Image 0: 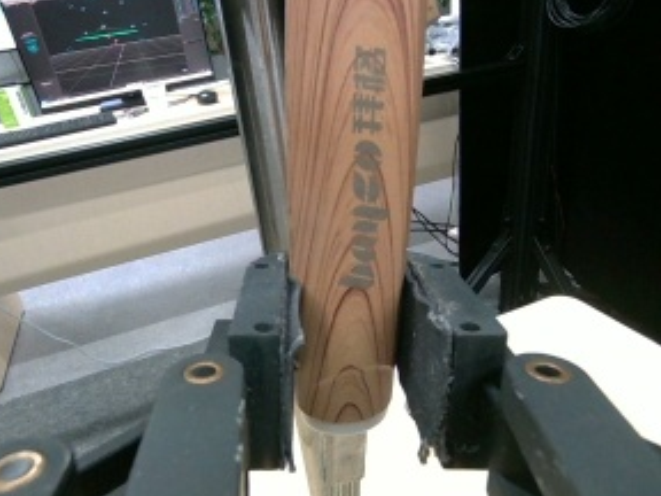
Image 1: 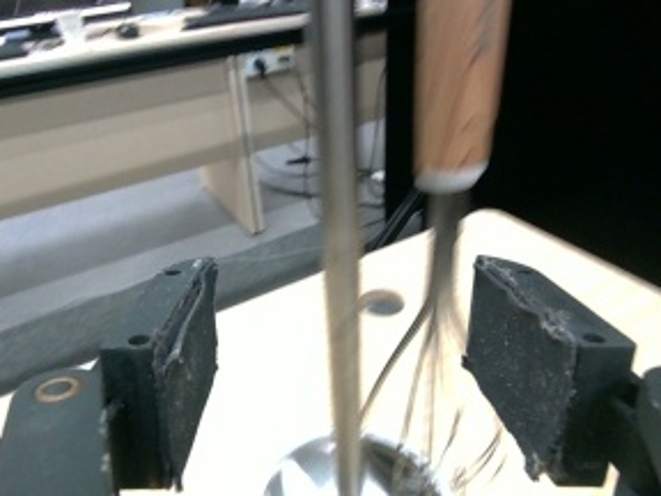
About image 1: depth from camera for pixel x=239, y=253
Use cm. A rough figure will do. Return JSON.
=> {"answer_cm": 175}
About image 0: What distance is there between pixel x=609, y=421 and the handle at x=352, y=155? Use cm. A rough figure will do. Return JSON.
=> {"answer_cm": 6}
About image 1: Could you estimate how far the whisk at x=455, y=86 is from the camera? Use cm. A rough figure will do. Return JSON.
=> {"answer_cm": 13}
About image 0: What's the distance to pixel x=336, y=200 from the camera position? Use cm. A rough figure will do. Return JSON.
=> {"answer_cm": 9}
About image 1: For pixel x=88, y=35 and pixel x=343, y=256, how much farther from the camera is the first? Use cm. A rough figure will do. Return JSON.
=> {"answer_cm": 118}
